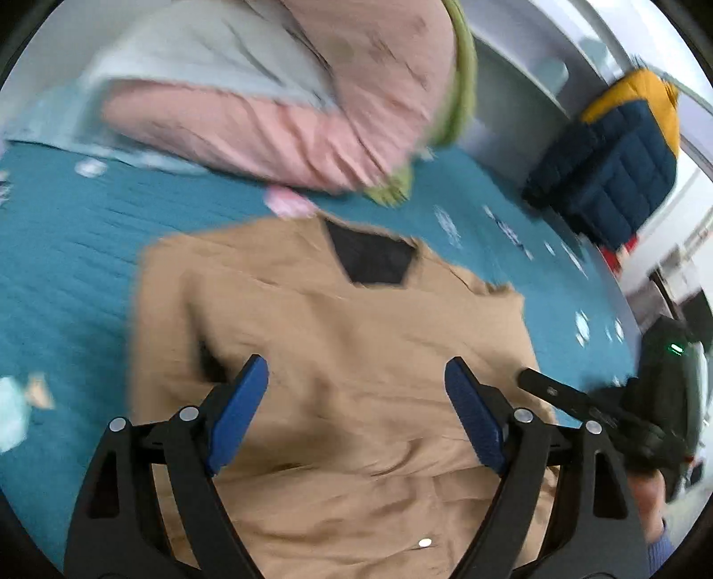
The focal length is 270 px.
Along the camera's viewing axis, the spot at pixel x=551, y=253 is 69cm out.
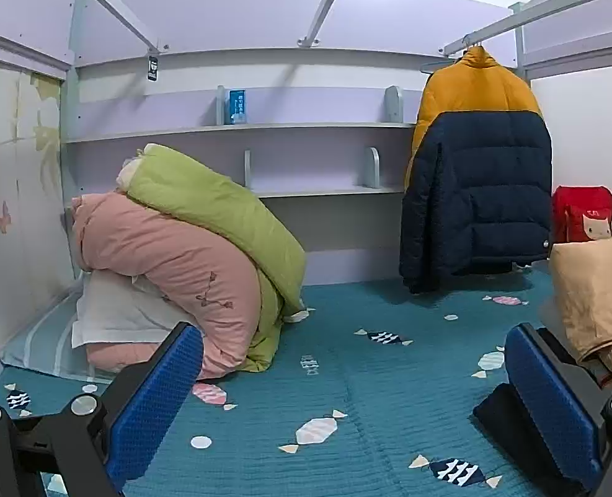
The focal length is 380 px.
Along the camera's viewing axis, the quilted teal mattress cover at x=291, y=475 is 60cm out.
